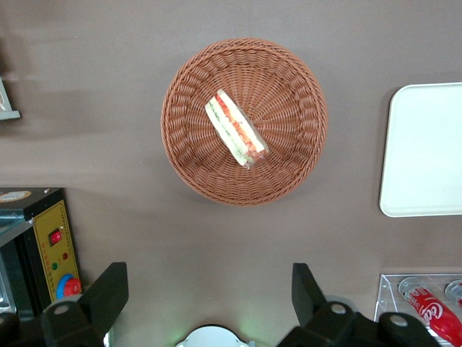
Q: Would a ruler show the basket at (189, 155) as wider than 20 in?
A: Nope.
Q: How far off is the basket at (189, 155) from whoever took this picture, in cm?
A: Roughly 54.5 cm from the viewpoint.
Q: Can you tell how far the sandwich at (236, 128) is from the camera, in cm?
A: Maybe 45.7 cm.
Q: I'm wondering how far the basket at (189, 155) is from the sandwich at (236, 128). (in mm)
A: It comes to 132 mm.
